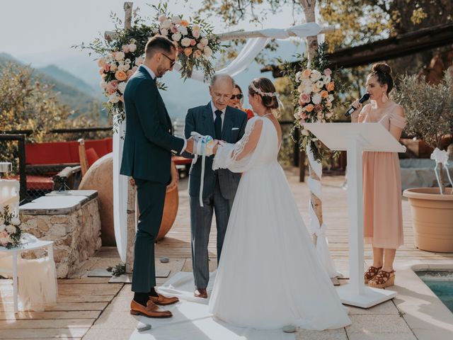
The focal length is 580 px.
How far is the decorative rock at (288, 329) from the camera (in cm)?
374.2
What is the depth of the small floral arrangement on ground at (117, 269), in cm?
526.6
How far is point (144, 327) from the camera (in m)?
3.869
